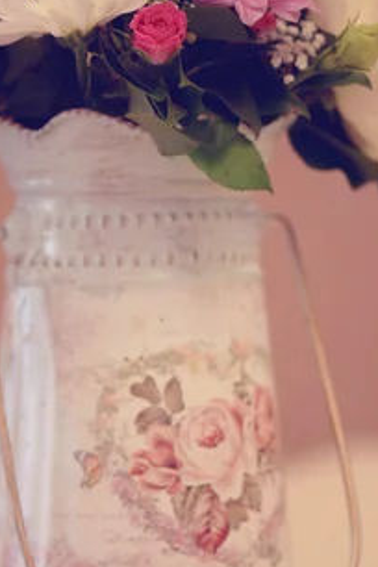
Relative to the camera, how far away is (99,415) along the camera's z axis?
2.43ft

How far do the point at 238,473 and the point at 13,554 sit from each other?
132 mm

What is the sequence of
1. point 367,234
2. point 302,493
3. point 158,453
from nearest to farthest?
1. point 158,453
2. point 302,493
3. point 367,234

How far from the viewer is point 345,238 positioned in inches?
112

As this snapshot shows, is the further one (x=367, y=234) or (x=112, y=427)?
(x=367, y=234)

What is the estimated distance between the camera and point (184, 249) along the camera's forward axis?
76 centimetres

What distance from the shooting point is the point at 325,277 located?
2.83 metres

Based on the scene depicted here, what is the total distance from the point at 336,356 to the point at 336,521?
1511 millimetres

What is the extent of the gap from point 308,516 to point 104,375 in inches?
26.4

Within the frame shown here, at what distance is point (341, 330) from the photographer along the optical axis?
9.42ft

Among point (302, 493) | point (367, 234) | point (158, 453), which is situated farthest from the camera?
point (367, 234)

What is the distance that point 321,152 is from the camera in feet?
2.69

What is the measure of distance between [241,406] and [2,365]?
5.8 inches

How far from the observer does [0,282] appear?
2216 millimetres

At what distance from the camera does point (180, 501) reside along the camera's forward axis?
0.73 meters

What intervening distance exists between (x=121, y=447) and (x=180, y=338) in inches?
2.7

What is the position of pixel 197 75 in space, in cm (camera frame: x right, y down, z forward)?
(0, -11, 73)

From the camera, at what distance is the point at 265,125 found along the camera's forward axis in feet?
2.47

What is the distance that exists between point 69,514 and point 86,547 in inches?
0.8

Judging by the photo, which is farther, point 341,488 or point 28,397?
point 341,488

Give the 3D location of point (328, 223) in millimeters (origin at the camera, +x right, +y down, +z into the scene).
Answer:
(285, -123, 2821)

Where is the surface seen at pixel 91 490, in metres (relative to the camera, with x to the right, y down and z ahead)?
(-0.05, 0.11, 0.73)

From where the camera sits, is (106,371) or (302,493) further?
(302,493)
